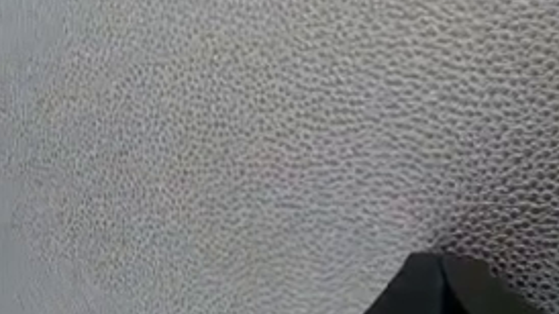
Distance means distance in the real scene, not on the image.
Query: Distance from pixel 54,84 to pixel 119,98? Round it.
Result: roughly 2 centimeters
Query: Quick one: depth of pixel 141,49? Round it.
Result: roughly 14 centimeters
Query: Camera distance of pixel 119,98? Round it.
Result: roughly 15 centimeters
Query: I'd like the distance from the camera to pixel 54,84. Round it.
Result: roughly 16 centimeters
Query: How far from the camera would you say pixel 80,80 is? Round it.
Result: roughly 15 centimeters
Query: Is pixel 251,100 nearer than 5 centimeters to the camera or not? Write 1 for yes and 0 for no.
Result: 0
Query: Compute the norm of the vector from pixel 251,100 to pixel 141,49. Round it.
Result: roughly 3 centimeters
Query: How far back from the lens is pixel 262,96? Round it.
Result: roughly 12 centimeters
